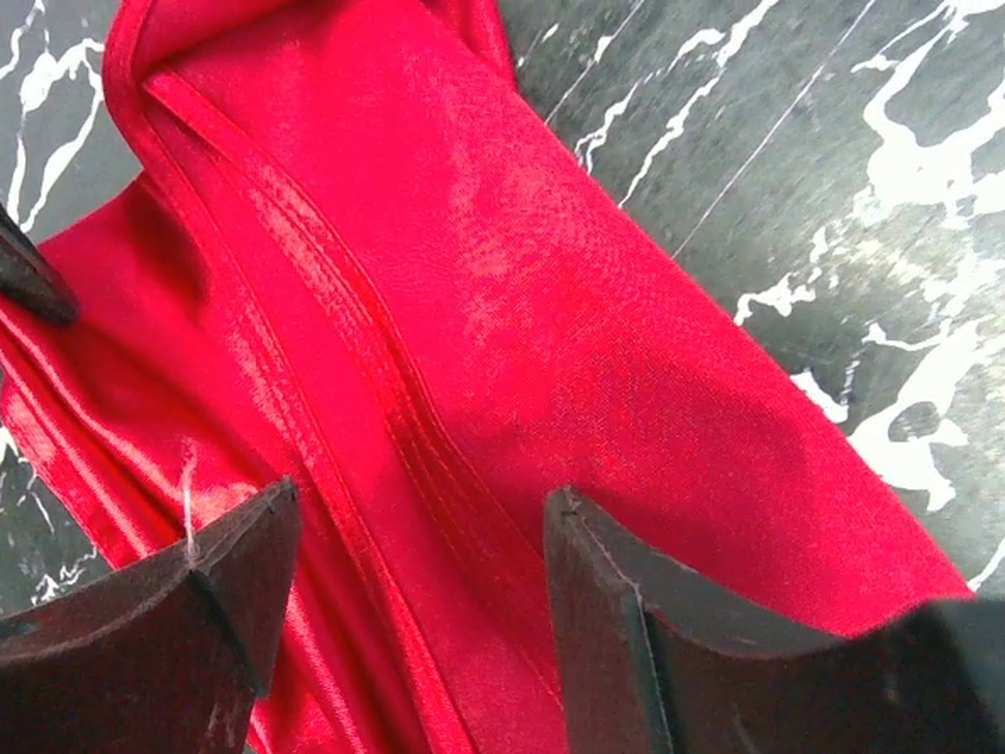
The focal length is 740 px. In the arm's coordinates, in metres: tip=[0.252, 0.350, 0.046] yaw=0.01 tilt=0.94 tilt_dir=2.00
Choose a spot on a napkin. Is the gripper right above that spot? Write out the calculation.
Napkin: at (549, 288)
Spot straight below the gripper: (458, 489)
Error right in the picture ≈ 0.021 m
Error up in the picture ≈ 0.044 m
Picture right, in the arm's axes = (cos(yaw), sin(yaw)) = (cos(0.01), sin(0.01)) = (1.000, 0.010)
Picture up, in the arm's axes = (-sin(yaw), cos(yaw)) = (-0.010, 1.000)
Move = error right * picture right + error up * picture up = 0.021 * (1.000, 0.010) + 0.044 * (-0.010, 1.000) = (0.021, 0.044) m
Goal = tip + move = (0.252, 0.350) + (0.021, 0.044) = (0.273, 0.394) m
Distance to move = sqrt(0.021^2 + 0.044^2) = 0.049 m
Lined up (within 0.02 m)? 0.049 >= 0.02, so no
